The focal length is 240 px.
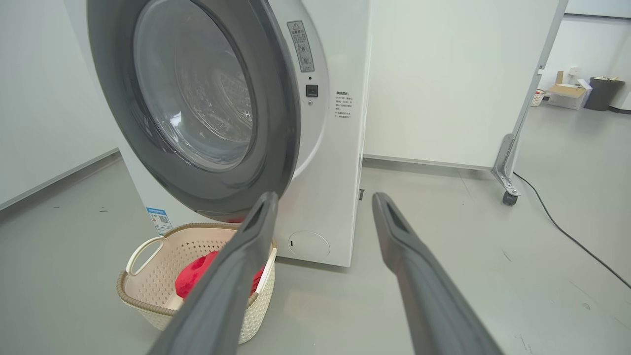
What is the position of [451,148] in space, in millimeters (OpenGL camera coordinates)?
(576, 121, -1008)

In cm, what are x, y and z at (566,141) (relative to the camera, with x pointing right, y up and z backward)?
(160.0, 22.5, -146.3)

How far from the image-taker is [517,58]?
0.79 m

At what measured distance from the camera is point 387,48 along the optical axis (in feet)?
2.85

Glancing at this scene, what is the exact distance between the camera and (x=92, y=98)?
40.75 inches

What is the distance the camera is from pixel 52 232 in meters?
0.77

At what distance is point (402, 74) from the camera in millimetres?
903

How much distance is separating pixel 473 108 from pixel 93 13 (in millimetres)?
1114

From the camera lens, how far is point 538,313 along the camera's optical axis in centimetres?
52.3

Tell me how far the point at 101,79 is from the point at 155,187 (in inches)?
10.63

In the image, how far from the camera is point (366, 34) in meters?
0.35

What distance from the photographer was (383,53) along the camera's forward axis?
88.1 centimetres

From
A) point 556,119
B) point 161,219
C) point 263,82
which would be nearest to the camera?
point 263,82

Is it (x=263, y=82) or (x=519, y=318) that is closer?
(x=263, y=82)

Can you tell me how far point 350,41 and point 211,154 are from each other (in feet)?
1.16

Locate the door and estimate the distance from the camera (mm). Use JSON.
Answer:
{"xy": [276, 99], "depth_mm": 299}

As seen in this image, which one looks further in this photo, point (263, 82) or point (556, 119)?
point (556, 119)

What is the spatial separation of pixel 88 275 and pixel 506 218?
1292 mm
